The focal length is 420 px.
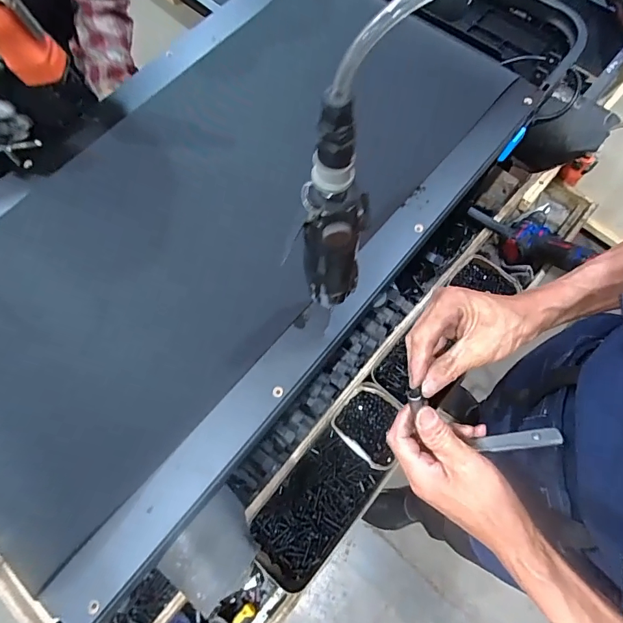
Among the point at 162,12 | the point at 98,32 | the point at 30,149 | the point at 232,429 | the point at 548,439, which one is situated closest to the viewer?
the point at 548,439

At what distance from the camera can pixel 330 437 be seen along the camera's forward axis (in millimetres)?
745

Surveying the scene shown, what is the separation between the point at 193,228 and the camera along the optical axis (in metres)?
0.585

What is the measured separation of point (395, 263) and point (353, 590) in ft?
3.532

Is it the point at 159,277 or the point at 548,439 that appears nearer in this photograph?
the point at 548,439

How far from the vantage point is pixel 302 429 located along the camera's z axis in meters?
0.711

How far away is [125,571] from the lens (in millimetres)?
447

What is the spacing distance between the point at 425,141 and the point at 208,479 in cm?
67.2

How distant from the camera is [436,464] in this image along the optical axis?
0.383m

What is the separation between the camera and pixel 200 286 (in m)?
0.585

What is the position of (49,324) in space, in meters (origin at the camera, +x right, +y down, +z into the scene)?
(-0.317, 0.013, 0.545)

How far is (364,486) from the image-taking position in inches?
28.12

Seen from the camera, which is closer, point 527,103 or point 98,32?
point 527,103

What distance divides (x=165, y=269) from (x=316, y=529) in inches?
18.68

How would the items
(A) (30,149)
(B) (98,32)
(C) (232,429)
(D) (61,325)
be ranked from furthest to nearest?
(A) (30,149) → (B) (98,32) → (D) (61,325) → (C) (232,429)

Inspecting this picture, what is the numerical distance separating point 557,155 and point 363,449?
0.590 metres

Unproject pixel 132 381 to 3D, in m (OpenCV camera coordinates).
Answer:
(-0.222, 0.085, 0.560)

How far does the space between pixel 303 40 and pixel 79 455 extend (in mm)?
615

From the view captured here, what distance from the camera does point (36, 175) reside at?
23.33 inches

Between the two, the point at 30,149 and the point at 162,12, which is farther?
the point at 162,12

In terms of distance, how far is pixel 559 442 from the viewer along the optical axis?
0.393 meters

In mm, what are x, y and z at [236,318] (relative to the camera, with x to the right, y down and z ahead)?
(-101, 7, 590)

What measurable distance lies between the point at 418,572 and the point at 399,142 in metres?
1.135
